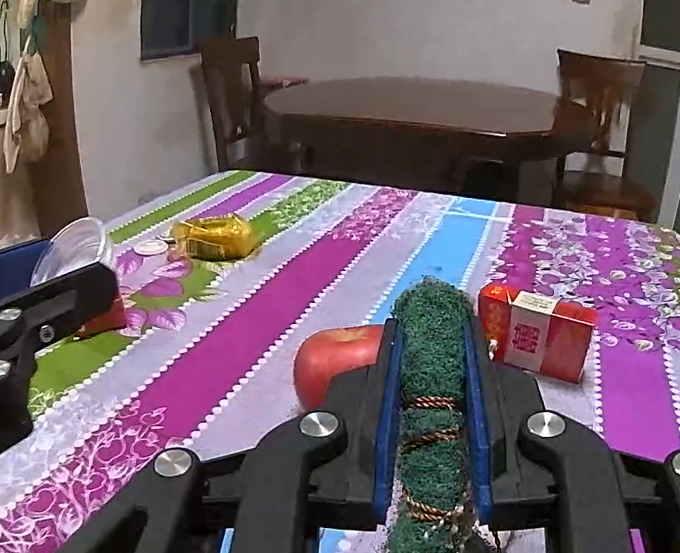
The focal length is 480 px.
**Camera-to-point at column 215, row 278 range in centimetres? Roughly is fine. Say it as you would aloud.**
Forty-seven centimetres

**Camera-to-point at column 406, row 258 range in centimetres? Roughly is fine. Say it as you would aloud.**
Fifty centimetres

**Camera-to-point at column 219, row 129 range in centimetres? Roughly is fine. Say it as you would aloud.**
One hundred eighty-eight centimetres

